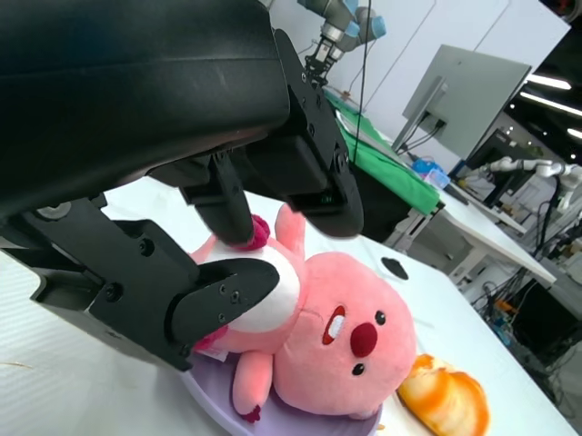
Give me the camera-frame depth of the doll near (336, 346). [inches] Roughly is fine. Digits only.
10
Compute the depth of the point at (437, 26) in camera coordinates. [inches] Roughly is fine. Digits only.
78
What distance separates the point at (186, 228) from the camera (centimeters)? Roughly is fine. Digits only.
42
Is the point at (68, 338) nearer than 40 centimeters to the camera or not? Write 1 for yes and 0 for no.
1
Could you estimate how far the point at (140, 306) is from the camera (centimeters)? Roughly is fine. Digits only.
9
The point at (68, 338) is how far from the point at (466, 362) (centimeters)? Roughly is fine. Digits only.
49
